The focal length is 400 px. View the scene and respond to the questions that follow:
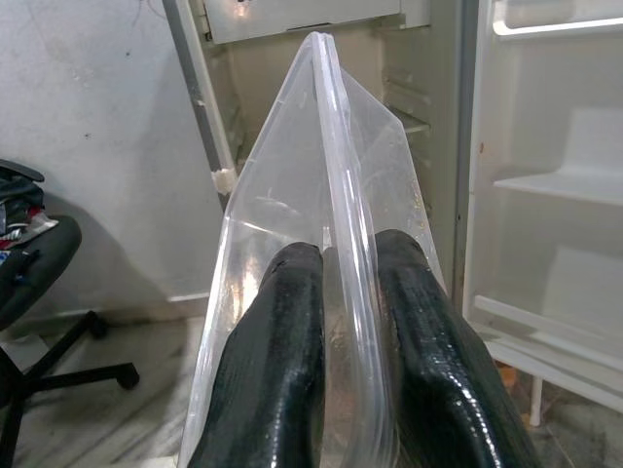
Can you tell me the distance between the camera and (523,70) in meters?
0.514

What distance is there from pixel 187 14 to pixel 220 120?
5.86 inches

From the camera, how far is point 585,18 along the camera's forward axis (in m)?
0.456

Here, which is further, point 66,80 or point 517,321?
point 66,80

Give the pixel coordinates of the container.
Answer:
[321, 196]

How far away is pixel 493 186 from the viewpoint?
1.941ft

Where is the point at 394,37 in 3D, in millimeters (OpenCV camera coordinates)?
(175, -403, 823)

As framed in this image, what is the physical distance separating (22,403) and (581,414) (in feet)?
4.446

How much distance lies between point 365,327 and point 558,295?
2.247 ft

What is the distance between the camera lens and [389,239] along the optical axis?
87 millimetres

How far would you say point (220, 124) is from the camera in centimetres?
61.2

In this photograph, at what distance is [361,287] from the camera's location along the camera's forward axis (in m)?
0.075

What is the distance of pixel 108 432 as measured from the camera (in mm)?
979

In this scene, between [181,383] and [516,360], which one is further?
[181,383]

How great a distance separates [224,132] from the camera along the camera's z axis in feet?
2.044

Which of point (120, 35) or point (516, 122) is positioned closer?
point (516, 122)

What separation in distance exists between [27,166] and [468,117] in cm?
111.5

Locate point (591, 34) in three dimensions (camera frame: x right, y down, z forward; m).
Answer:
(0.322, -0.224, 0.452)
